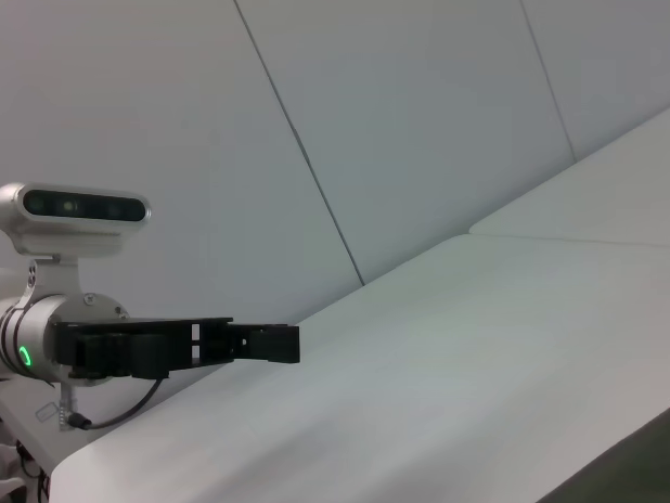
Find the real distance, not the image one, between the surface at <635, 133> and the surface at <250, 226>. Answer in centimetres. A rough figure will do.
60 centimetres

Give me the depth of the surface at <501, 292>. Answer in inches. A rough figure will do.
27 inches

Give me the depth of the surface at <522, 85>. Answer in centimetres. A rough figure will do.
99 centimetres

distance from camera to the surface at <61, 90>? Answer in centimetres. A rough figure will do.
79 centimetres

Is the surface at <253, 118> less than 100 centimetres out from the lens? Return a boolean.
true

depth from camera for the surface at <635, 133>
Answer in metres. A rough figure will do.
1.00 metres

